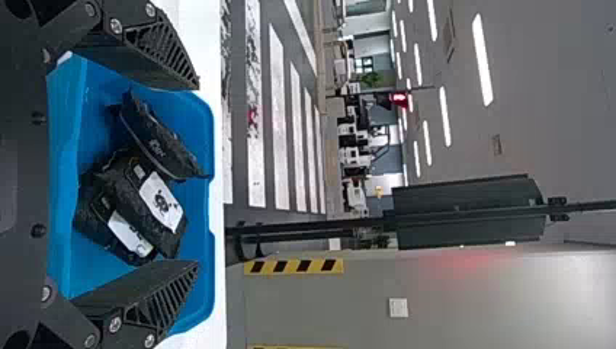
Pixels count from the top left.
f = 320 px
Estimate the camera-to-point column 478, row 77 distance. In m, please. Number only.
4.57
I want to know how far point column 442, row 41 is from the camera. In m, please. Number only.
5.86
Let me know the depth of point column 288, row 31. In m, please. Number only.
4.75
